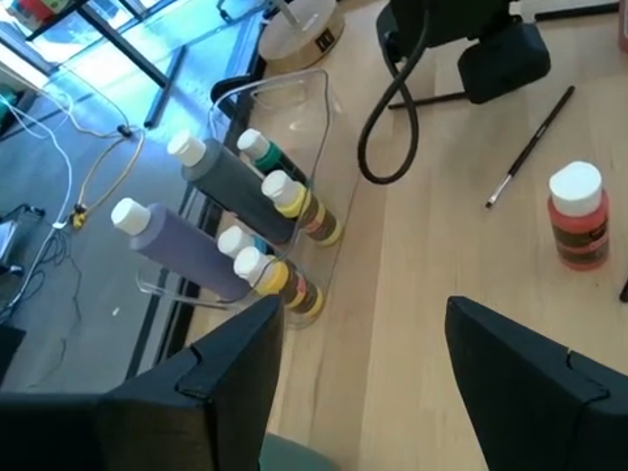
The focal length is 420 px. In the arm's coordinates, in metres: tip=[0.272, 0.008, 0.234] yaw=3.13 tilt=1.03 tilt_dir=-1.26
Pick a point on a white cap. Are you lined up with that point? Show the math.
White cap: at (577, 181)
Where the gripper would land if lowered vertically: (509, 446)
Gap right in the image: about 0.083 m
Gap up in the image: about 0.122 m
Image right, in the arm's axes = (cos(yaw), sin(yaw)) = (cos(3.13), sin(3.13)) = (-1.000, 0.012)
Image up, in the arm's axes = (-sin(yaw), cos(yaw)) = (-0.012, -1.000)
Move = gap right * image right + gap up * image up = 0.083 * (-1.000, 0.012) + 0.122 * (-0.012, -1.000) = (-0.084, -0.121) m
Goal = tip + move = (0.272, 0.008) + (-0.084, -0.121) = (0.188, -0.113) m
Length of the move = sqrt((-0.084)^2 + (-0.121)^2) = 0.147 m
Lined up (within 0.02 m)? 0.147 >= 0.02, so no
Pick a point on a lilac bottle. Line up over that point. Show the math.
Lilac bottle: at (168, 240)
Where the gripper would land if lowered vertically: (509, 446)
Gap right in the image: about -0.237 m
Gap up in the image: about 0.171 m
Image right, in the arm's axes = (cos(yaw), sin(yaw)) = (cos(3.13), sin(3.13)) = (-1.000, 0.012)
Image up, in the arm's axes = (-sin(yaw), cos(yaw)) = (-0.012, -1.000)
Move = gap right * image right + gap up * image up = -0.237 * (-1.000, 0.012) + 0.171 * (-0.012, -1.000) = (0.235, -0.174) m
Goal = tip + move = (0.272, 0.008) + (0.235, -0.174) = (0.507, -0.166) m
Length of the move = sqrt(0.235^2 + (-0.174)^2) = 0.292 m
Already lined up (within 0.02 m)? 0.292 >= 0.02, so no
